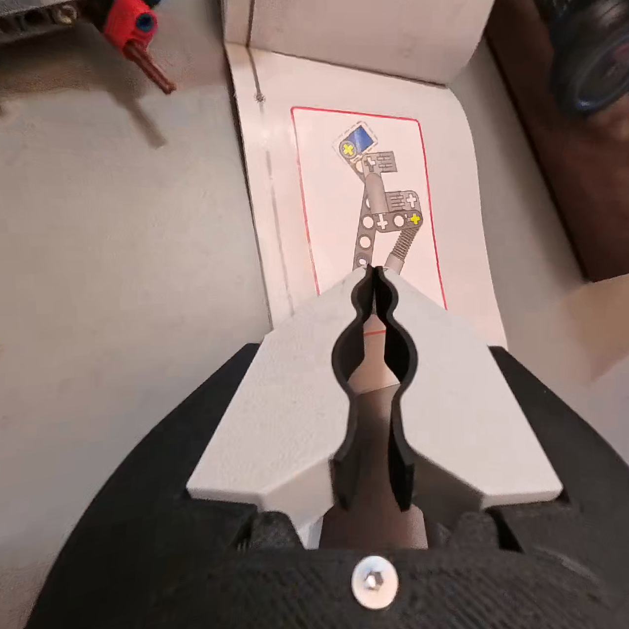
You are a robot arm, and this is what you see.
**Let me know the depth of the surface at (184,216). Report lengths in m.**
0.137 m

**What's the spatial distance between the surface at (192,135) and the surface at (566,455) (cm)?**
14.3 cm

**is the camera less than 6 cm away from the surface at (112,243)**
no

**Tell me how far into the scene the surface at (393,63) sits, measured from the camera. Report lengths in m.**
0.165 m

